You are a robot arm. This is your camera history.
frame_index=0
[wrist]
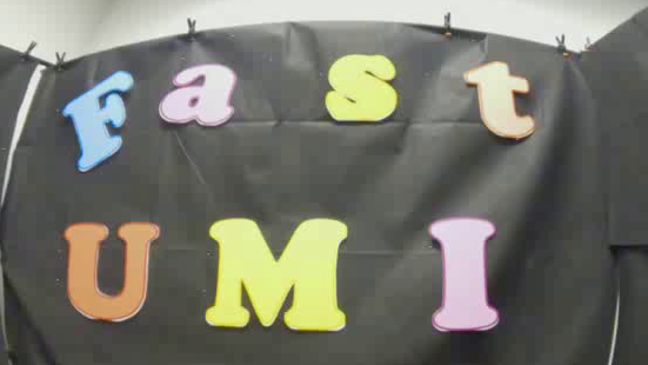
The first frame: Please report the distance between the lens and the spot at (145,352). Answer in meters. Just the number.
0.827
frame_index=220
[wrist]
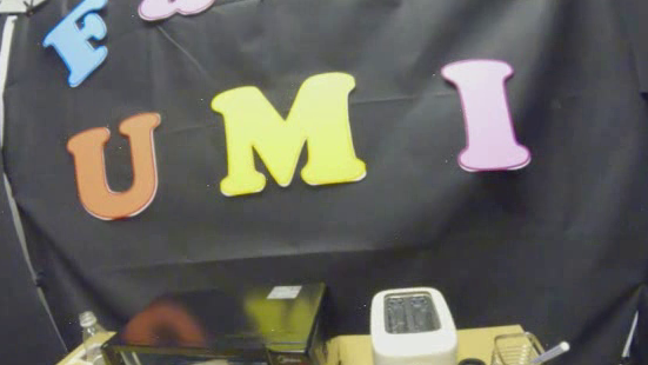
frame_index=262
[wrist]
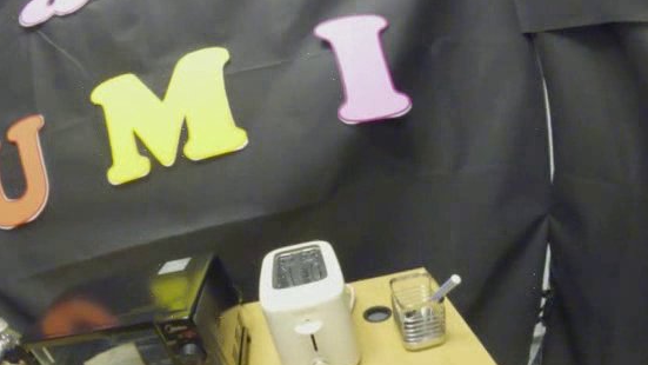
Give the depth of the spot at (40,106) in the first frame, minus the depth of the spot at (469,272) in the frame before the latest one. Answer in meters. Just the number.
0.276
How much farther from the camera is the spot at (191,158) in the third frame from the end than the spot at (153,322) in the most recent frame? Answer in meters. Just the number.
0.608
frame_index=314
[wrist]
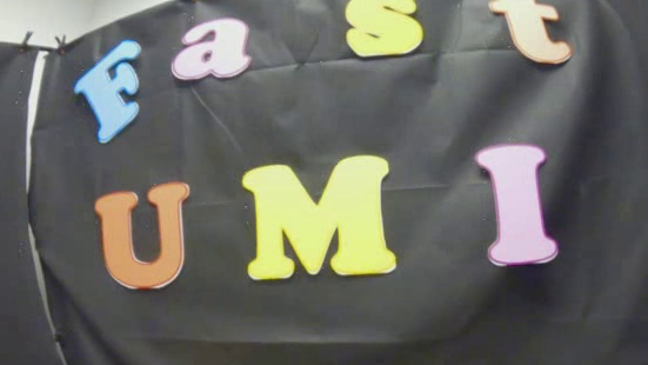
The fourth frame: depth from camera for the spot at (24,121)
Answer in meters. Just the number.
0.980
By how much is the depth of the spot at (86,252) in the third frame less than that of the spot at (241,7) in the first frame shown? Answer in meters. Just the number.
0.376
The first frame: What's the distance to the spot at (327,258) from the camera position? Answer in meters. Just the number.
0.894
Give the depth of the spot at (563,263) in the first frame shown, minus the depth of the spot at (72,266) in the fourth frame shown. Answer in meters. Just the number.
-0.154
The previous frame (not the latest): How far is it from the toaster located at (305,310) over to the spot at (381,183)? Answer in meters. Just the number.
0.484
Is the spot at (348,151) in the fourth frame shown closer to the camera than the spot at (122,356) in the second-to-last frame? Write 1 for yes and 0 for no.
0
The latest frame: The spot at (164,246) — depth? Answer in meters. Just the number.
0.915
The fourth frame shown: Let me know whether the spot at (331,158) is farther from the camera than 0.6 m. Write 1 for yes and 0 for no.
1
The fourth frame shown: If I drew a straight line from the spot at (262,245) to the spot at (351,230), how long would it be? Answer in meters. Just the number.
0.216
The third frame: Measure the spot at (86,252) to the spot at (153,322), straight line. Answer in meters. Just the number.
0.588
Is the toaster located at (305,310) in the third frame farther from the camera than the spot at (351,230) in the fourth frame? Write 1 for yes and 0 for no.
0
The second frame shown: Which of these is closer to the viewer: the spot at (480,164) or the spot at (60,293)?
spot at (480,164)
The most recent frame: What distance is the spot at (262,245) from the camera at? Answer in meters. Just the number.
0.886
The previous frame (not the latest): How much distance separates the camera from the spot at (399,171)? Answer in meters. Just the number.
0.864
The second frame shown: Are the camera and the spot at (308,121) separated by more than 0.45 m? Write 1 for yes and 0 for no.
1
